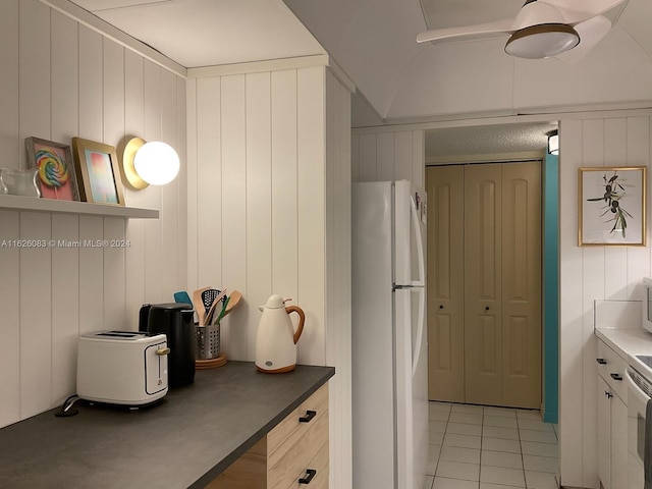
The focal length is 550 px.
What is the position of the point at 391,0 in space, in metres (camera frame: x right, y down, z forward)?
(0.30, -1.10, 2.51)

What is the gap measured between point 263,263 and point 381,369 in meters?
0.95

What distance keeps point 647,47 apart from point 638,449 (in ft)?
6.75

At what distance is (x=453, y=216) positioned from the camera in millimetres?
5004

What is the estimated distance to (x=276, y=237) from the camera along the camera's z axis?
2.19 meters

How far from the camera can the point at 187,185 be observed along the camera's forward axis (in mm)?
2295

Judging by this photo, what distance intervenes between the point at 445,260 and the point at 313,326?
3073 millimetres

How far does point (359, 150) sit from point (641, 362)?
201cm

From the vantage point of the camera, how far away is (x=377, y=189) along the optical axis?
272 cm

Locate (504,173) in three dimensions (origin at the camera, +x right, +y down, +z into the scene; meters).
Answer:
(1.56, -0.62, 4.85)

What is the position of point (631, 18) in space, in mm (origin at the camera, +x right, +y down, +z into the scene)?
(1551, -1147, 2818)

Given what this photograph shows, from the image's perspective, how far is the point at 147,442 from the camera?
1.35 meters

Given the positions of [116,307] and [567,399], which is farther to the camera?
[567,399]

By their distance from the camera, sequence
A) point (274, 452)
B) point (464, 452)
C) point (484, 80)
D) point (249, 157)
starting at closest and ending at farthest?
point (274, 452) → point (249, 157) → point (484, 80) → point (464, 452)

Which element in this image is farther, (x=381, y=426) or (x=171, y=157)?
(x=381, y=426)

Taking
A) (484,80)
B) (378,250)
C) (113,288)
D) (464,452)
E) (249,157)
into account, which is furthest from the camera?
(464,452)

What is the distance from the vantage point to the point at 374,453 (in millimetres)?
2771

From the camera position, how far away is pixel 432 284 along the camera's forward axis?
505 cm

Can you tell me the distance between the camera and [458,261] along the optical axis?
4.98 m

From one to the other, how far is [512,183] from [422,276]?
2.36m

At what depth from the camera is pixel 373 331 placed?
2.79 metres

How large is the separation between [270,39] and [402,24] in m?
1.13
